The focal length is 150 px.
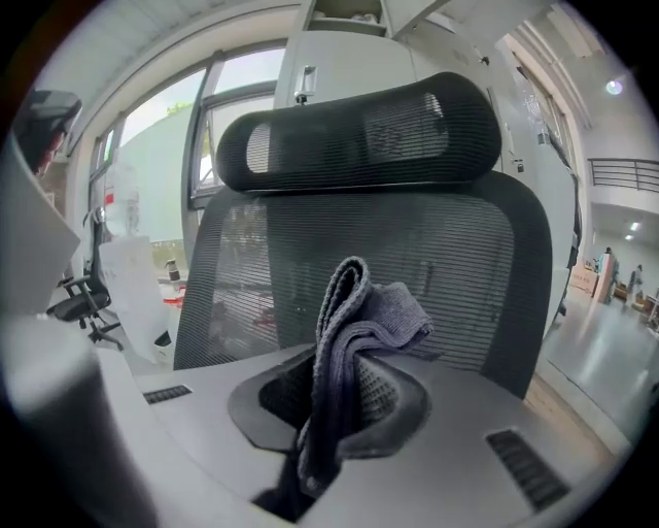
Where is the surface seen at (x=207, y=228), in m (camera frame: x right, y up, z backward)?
(-0.239, 0.075, -0.248)

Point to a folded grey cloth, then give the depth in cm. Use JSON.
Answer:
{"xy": [354, 339], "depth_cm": 8.8}

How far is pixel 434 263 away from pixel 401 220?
0.058m

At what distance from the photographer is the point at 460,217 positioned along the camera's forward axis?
0.134 m

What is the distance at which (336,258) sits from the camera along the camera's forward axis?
0.591 feet

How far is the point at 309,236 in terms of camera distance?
19.5 cm

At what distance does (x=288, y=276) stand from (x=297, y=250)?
0.036 metres

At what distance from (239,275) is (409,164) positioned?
264 millimetres

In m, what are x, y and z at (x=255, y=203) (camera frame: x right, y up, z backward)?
(-0.125, 0.104, -0.230)

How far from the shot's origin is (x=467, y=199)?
0.131m

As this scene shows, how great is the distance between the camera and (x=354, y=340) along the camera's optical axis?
0.088 metres

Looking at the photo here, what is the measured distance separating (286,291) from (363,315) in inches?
4.76

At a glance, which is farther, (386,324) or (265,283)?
(265,283)

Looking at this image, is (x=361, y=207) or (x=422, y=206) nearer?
(x=422, y=206)

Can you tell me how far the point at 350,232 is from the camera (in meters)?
0.178

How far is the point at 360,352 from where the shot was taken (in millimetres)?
87

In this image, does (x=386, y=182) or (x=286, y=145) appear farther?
(x=286, y=145)

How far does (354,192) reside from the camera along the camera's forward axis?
0.183 m
